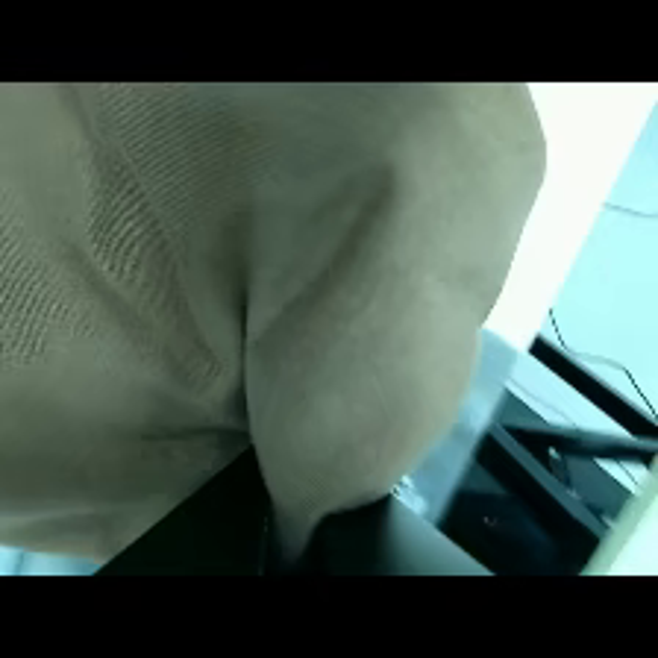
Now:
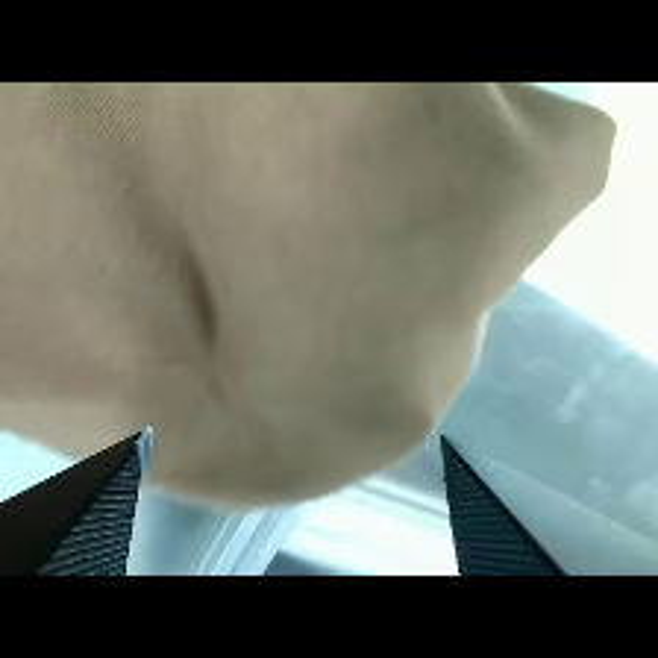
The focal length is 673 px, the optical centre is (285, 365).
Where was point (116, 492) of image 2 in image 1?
on the gripper
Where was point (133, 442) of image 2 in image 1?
on the gripper
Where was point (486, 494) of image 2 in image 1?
on the gripper
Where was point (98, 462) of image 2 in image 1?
on the gripper
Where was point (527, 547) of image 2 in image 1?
on the gripper
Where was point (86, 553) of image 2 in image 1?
on the gripper
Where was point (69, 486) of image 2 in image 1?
on the gripper
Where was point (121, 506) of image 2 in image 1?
on the gripper
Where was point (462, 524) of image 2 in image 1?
on the gripper
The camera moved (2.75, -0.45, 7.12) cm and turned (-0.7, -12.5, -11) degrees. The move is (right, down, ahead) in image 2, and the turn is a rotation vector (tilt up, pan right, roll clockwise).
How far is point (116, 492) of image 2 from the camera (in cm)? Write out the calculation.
In image 1: it moves with the camera, so can't triangulate
Depth: about 14.4 cm
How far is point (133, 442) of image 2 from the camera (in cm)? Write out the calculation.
In image 1: it moves with the camera, so can't triangulate
Depth: about 15.7 cm
